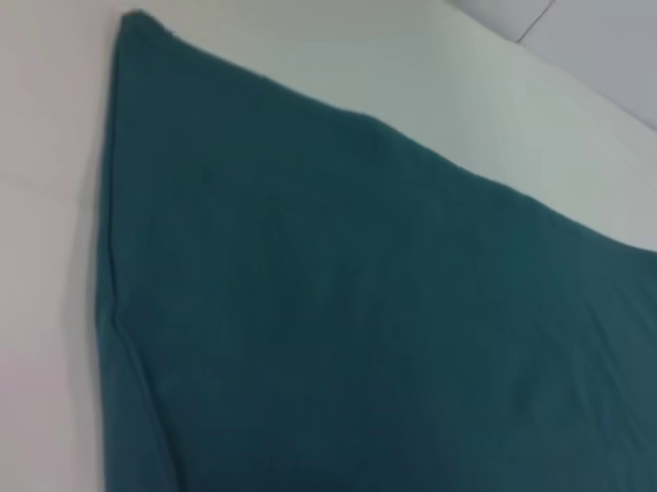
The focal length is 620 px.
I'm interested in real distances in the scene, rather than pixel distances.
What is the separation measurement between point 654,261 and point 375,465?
0.443 metres

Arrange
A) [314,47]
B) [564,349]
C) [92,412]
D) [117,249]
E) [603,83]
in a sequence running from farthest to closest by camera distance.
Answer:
[603,83] > [314,47] > [564,349] > [117,249] > [92,412]

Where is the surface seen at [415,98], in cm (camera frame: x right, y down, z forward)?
(8.2, -13.3, 55.0)

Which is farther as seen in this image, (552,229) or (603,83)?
(603,83)

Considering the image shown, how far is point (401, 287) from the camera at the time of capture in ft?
1.198

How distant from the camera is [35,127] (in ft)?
0.962

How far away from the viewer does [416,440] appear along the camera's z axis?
11.58 inches

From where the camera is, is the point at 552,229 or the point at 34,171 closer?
the point at 34,171

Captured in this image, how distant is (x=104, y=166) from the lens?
299 mm

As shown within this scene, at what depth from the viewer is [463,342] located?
36.3cm

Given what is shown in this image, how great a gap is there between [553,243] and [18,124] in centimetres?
39.9

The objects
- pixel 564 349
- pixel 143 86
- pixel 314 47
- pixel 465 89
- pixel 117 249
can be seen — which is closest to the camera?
pixel 117 249

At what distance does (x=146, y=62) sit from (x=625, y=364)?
381 millimetres

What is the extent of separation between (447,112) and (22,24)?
0.361m

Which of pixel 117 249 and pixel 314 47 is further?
pixel 314 47

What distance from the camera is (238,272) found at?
0.989 ft

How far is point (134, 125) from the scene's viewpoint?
328 millimetres

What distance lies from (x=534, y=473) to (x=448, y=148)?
0.926 ft

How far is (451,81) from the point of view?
62.5cm

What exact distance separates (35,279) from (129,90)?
0.139 meters

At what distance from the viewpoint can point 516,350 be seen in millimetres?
388

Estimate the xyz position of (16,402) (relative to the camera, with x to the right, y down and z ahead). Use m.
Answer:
(-0.102, 0.051, 0.212)

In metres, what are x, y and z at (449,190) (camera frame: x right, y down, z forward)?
(0.096, -0.046, 0.472)
